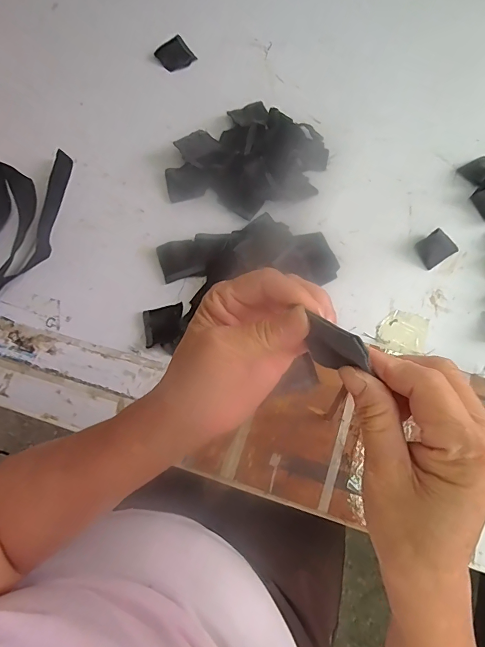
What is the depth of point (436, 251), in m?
0.448
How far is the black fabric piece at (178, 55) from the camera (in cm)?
58.7
